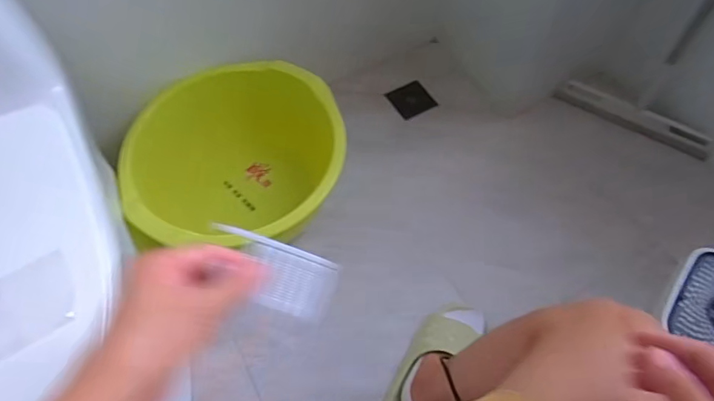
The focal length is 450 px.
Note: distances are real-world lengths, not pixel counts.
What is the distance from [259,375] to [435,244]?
42.9cm

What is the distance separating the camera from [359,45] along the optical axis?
3.513 ft

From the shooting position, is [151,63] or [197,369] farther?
[151,63]

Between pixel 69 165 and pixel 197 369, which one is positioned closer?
pixel 69 165

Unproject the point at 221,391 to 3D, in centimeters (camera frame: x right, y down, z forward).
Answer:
(-23.1, 32.6, 76.0)

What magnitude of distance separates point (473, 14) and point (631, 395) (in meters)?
0.82

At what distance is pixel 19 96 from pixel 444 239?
756 millimetres

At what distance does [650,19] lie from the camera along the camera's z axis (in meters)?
0.94

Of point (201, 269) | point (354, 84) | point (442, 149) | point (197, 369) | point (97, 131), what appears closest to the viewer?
point (201, 269)

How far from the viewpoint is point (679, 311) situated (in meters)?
0.42

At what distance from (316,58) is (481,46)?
39.0 centimetres

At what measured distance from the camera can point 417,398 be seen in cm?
68.9

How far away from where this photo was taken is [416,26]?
1.01 m

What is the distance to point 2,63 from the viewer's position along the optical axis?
58.8 centimetres

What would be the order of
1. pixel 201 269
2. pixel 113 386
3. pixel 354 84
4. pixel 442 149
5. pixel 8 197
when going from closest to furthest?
1. pixel 113 386
2. pixel 201 269
3. pixel 8 197
4. pixel 442 149
5. pixel 354 84

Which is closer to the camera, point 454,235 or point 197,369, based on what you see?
point 197,369

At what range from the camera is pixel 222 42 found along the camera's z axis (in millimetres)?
1001

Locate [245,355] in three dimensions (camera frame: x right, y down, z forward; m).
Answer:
(-0.198, 0.275, 0.792)

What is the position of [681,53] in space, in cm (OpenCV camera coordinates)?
(64.7, -29.3, 88.8)

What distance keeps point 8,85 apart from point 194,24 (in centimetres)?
43.0

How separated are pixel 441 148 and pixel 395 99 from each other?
18.9cm

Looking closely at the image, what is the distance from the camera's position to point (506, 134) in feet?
3.26

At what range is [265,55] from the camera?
105.7 centimetres
